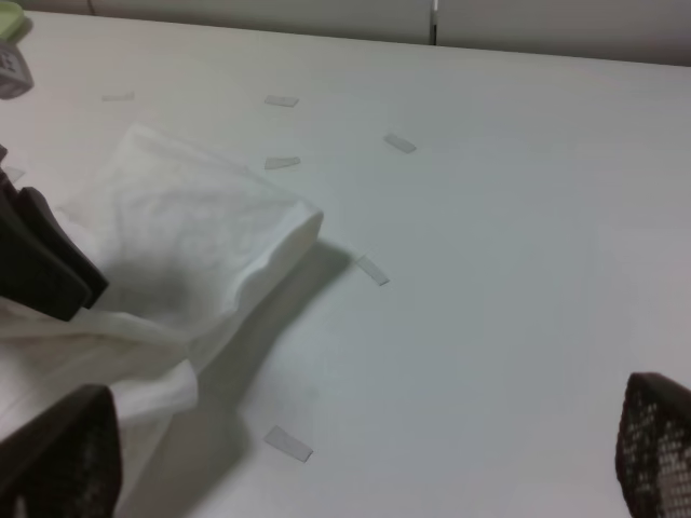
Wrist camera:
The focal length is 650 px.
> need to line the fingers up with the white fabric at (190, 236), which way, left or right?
left
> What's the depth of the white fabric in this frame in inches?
17.2
